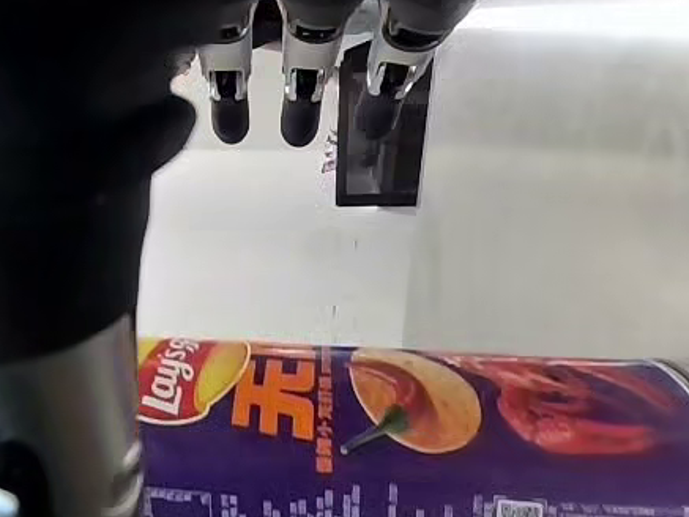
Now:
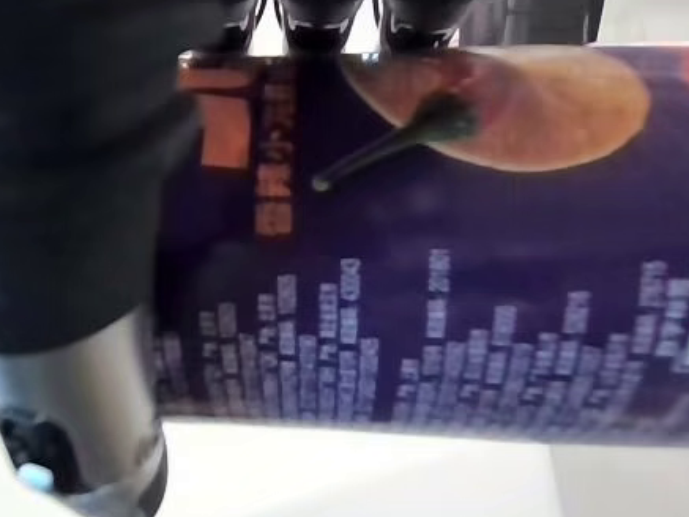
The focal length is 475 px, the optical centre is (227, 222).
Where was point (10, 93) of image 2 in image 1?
on the gripper
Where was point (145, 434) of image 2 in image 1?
on the gripper
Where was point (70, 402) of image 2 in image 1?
on the gripper
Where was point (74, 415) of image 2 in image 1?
on the gripper
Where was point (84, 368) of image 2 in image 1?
on the gripper
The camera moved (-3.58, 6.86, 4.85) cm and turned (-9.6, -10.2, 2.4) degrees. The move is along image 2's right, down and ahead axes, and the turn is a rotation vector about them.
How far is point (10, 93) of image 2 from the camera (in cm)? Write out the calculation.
Match in image 1: it moves with the camera, so can't triangulate
Depth ~ 4.5 cm
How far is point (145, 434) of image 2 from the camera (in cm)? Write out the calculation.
Match in image 1: it moves with the camera, so can't triangulate
Depth ~ 7.6 cm
